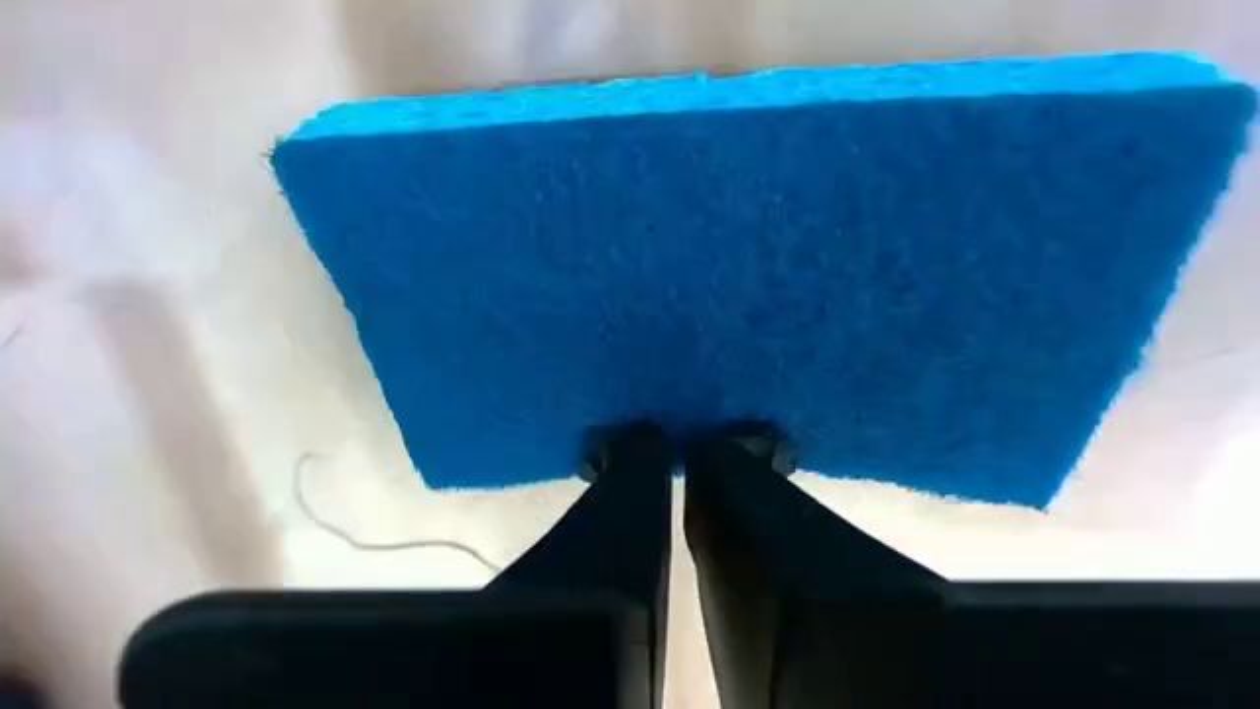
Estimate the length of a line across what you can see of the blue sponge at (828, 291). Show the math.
True size ~ 12.2 cm
Opposite edges: (352, 314), (1176, 275)
Size in pixels = sqrt((1176 - 352)**2 + (314 - 275)**2) = 825 px
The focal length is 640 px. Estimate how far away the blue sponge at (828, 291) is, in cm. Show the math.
Depth = focal length * true size / size in pixels = 640 * 12.2 / 825 = 9.5 cm
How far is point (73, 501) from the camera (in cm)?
14.6
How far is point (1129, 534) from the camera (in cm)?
11.3
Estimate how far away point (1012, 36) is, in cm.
8.3
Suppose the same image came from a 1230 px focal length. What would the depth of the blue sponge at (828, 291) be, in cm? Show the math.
Depth = focal length * true size / size in pixels = 1230 * 12.2 / 825 = 18.2 cm
